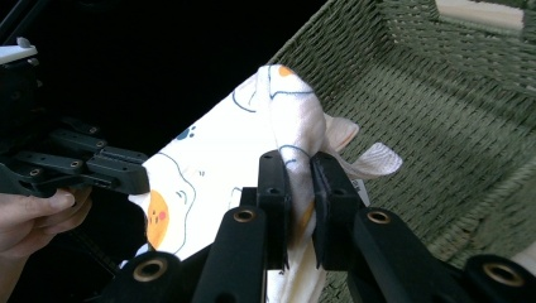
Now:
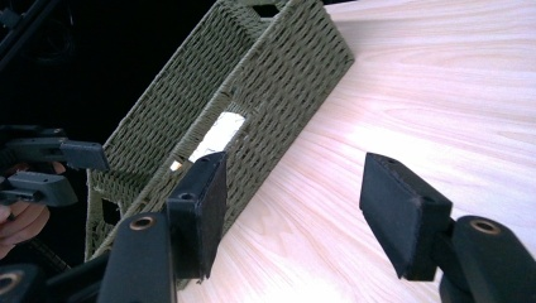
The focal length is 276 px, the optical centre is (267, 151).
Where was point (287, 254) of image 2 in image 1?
out of view
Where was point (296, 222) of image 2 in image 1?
out of view
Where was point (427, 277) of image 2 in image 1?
on the gripper
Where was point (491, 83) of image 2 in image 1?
out of view
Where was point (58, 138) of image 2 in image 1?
moved
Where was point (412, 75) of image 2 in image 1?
out of view
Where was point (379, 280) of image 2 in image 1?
out of view
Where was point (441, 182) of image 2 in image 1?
out of view
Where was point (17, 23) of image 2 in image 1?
out of view
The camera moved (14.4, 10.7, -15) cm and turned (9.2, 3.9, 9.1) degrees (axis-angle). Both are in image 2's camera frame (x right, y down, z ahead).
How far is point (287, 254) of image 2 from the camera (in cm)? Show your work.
Match in image 1: out of view, so can't triangulate
Depth by eye ≈ 27.8 cm
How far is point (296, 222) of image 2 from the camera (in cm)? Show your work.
Match in image 1: out of view, so can't triangulate
Depth by eye ≈ 29.1 cm
